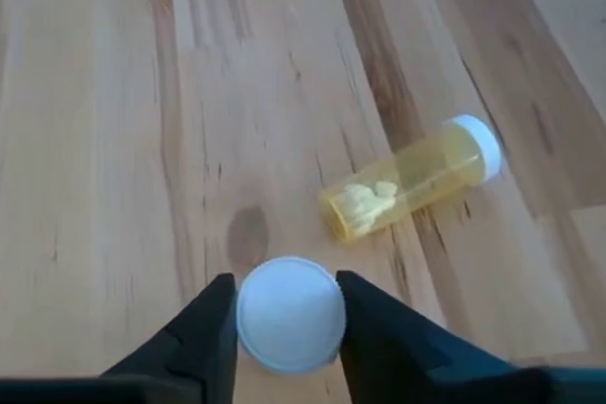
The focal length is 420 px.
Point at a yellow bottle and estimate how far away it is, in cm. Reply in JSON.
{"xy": [410, 186], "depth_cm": 16.5}
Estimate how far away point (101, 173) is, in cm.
18.6
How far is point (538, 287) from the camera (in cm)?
14.7
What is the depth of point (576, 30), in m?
0.188
